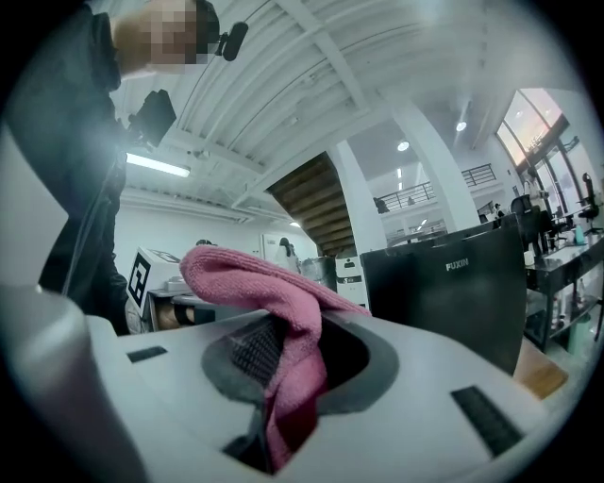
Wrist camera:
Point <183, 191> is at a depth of 232 cm.
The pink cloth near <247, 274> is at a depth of 8 cm.
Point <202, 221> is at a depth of 280 cm.
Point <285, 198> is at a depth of 284 cm.
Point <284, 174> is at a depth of 218 cm.
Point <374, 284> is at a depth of 33 cm.
